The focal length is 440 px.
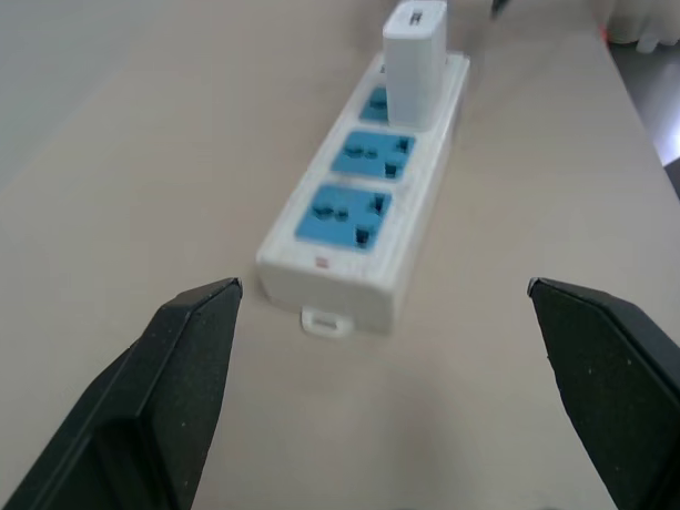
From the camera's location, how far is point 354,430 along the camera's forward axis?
15.0 cm

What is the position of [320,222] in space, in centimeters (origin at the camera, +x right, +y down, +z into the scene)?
(-0.8, -1.3, 17.6)

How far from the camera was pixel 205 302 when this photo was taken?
82 mm

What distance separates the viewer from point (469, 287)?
18.5 centimetres

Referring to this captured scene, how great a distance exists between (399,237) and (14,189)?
236 millimetres

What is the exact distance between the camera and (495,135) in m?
0.246

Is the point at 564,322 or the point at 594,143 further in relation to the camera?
the point at 594,143

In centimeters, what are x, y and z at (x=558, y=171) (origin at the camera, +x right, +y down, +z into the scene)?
(11.2, -4.3, 22.4)

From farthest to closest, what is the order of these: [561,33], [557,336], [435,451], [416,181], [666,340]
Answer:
[561,33], [416,181], [435,451], [557,336], [666,340]

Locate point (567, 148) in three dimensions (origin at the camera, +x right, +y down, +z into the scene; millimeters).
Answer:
(123, -58, 234)

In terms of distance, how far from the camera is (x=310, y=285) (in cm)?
16.8

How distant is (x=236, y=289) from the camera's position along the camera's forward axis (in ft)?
0.325

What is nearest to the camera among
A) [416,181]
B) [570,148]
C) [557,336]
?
[557,336]

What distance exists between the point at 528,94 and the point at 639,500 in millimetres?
253

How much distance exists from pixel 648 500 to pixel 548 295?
0.041 m

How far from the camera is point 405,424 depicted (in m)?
0.149

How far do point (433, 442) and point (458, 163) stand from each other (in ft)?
0.487

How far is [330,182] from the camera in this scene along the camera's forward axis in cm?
19.1

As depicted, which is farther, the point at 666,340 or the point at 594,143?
the point at 594,143

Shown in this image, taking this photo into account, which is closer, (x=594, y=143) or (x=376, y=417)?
(x=376, y=417)

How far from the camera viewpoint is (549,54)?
0.293 m

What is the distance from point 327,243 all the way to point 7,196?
211 millimetres
